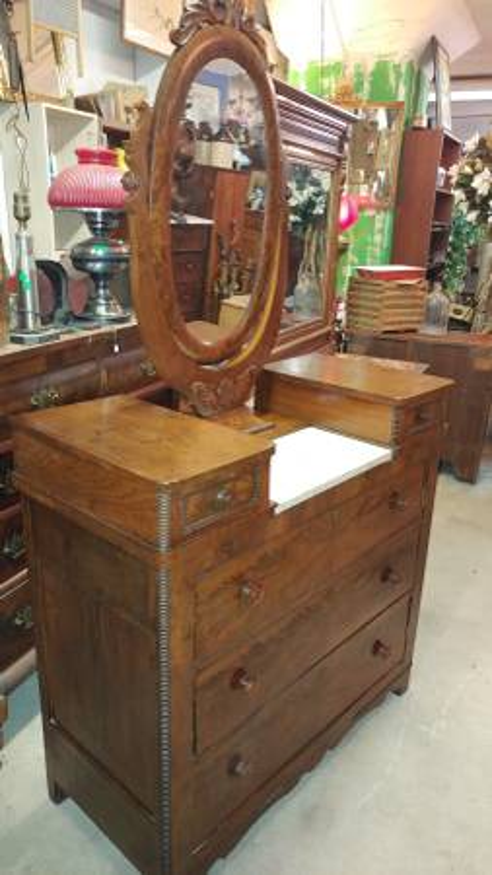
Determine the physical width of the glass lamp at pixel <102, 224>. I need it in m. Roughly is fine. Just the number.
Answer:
0.2
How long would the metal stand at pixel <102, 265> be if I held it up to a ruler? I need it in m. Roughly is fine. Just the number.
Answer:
0.4
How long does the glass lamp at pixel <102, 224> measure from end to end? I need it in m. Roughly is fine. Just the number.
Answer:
0.6
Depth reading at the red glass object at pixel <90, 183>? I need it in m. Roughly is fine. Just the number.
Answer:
2.6
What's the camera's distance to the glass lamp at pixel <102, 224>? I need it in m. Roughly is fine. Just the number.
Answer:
2.7
